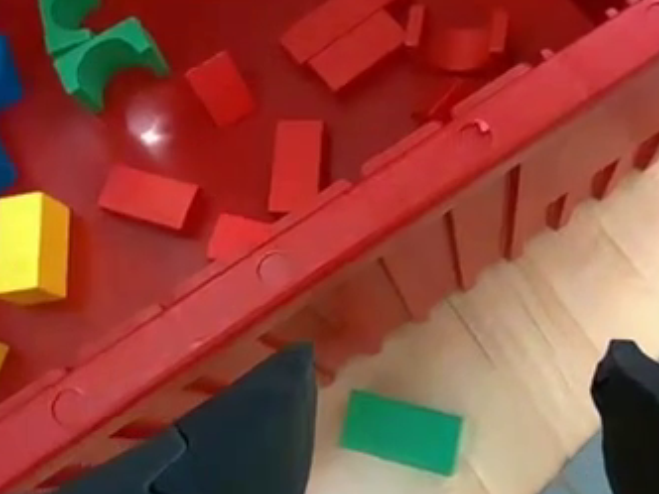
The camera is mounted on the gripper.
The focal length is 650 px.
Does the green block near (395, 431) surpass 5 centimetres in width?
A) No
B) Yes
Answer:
A) No
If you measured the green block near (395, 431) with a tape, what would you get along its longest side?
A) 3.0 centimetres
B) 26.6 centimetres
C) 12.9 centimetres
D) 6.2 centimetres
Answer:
D) 6.2 centimetres
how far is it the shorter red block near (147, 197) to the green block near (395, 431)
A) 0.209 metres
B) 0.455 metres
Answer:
A) 0.209 metres
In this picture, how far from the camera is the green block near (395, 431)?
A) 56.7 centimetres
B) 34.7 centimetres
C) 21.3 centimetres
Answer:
B) 34.7 centimetres
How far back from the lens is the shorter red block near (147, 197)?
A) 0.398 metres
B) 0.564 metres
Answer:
A) 0.398 metres
